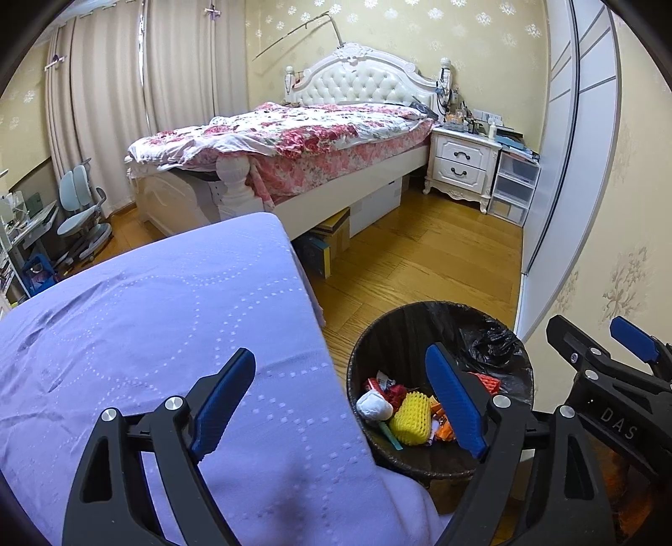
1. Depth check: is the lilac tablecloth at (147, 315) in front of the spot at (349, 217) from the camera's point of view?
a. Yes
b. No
a
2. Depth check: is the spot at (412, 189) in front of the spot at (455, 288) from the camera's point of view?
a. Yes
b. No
b
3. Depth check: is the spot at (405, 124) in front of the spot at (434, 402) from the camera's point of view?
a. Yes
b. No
b
